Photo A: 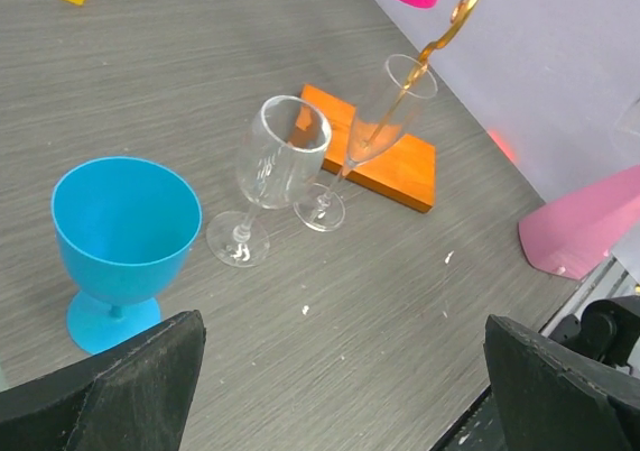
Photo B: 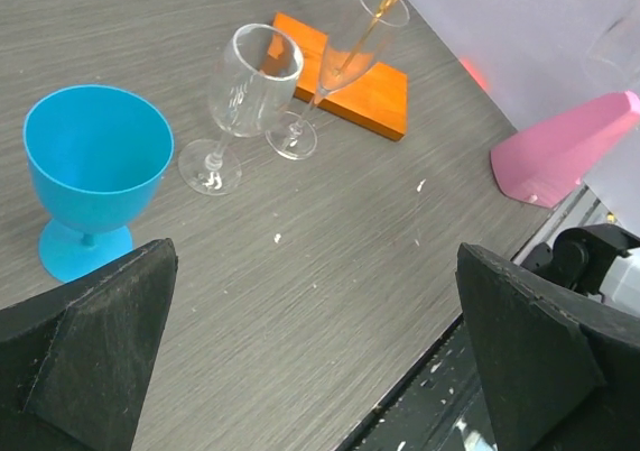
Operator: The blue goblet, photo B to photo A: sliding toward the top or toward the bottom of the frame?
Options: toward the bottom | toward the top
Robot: toward the bottom
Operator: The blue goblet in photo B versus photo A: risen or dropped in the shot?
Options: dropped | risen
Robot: risen
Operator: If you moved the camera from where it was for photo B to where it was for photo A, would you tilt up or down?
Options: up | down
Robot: up
